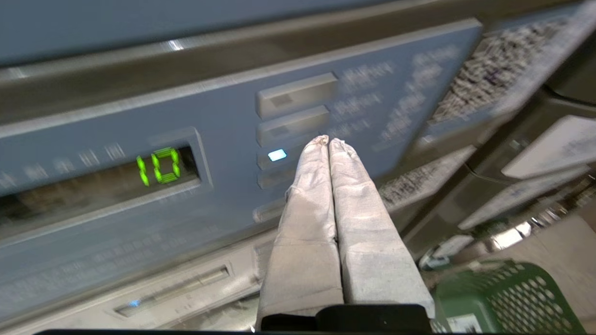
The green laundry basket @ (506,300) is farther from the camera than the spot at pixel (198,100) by 84.9 cm.
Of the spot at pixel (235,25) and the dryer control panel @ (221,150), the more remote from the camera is the dryer control panel @ (221,150).
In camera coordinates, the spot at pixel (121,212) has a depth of 11.9 cm.
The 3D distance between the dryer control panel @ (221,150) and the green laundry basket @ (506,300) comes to 112.8 cm.
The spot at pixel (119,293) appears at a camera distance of 17.2 cm.
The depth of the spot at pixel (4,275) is 12.0 cm.
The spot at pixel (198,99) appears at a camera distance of 9.2 cm.
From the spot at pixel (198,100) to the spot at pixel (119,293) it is 13.8 cm.
